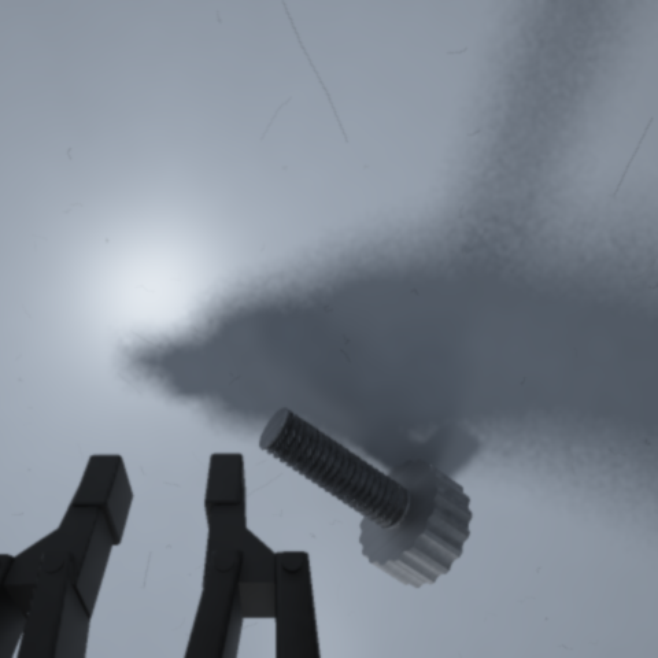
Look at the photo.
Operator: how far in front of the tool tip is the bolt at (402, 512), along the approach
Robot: ~0.5cm.
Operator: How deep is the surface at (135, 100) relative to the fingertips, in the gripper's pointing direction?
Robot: ~6.4cm.
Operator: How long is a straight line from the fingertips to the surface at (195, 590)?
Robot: ~10.1cm.
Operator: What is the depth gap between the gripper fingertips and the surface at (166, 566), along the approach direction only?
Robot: ~2.1cm.
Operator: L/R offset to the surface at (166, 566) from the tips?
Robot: Left by 1.6cm.
